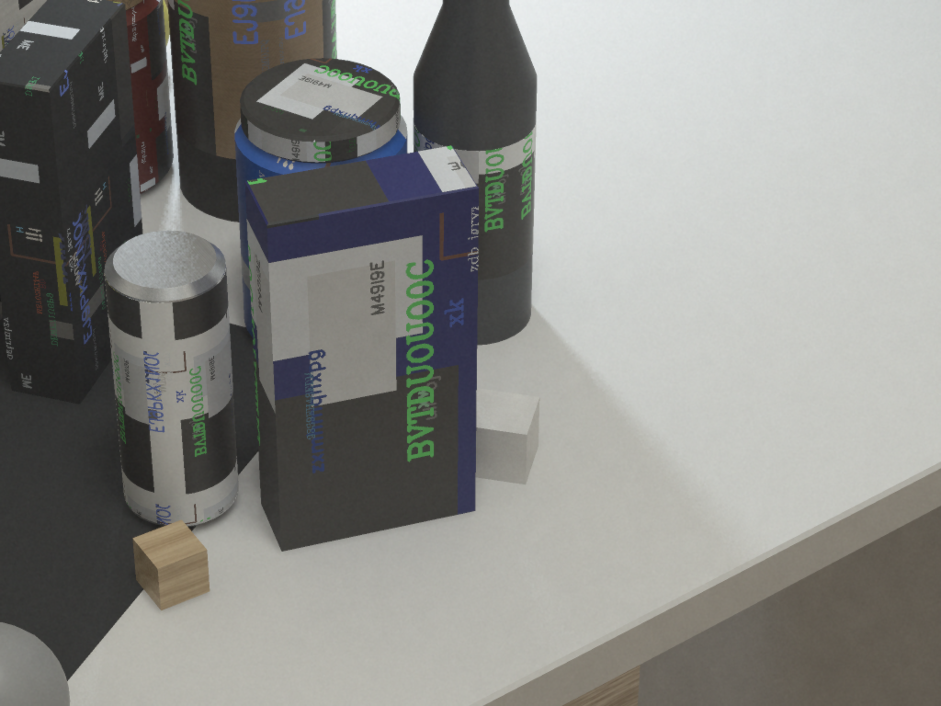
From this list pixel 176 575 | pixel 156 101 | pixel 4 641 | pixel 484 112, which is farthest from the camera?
pixel 156 101

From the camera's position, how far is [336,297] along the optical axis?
1145mm

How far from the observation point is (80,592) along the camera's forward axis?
1.193 metres

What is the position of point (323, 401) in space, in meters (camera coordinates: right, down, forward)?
(-0.065, 0.021, 1.175)

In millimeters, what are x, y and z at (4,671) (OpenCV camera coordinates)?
(-185, 126, 1060)

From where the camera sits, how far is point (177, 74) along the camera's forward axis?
140.9 centimetres

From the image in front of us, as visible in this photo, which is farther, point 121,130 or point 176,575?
point 121,130

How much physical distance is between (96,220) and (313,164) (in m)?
0.110

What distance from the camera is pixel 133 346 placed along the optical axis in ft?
3.831

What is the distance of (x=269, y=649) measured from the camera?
1165 millimetres

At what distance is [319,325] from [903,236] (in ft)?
1.349

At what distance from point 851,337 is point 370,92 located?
277 mm

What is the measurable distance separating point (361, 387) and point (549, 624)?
5.25 inches

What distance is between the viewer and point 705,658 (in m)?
2.206

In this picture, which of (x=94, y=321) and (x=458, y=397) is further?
(x=94, y=321)

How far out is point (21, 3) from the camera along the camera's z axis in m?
1.296

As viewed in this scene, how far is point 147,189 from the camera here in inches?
57.46
